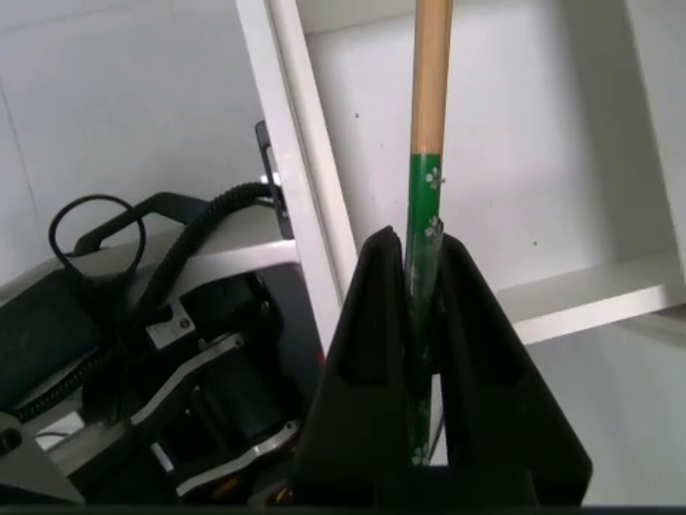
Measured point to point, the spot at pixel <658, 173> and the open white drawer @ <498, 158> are 16 cm apart.
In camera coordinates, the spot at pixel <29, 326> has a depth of 57 cm.
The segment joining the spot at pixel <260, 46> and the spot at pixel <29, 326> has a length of 48 cm.
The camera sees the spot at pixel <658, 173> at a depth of 44 cm.
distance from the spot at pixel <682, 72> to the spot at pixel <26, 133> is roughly 102 cm
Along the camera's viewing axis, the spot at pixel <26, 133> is 89 cm out.
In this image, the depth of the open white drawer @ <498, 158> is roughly 45 cm.
